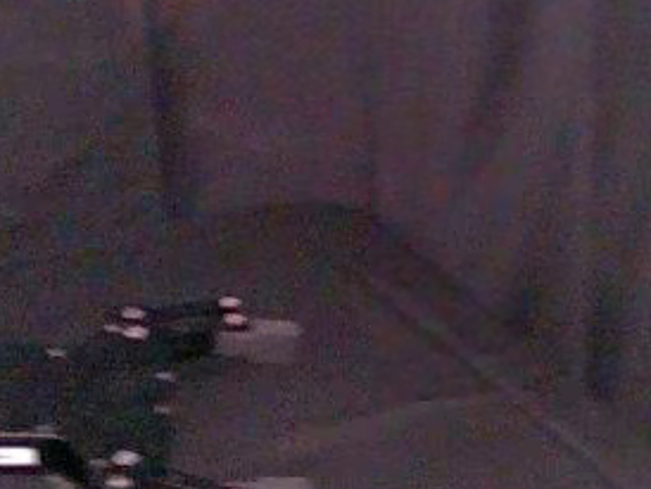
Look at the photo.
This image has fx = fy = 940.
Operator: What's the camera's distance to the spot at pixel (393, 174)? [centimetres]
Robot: Approx. 86.0 cm
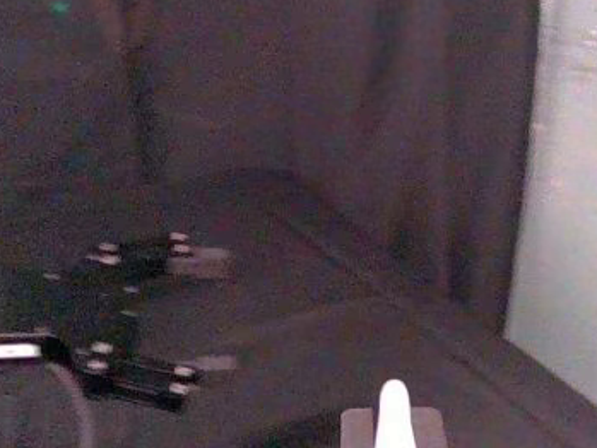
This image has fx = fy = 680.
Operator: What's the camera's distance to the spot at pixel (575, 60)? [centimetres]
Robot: Approx. 77.4 cm
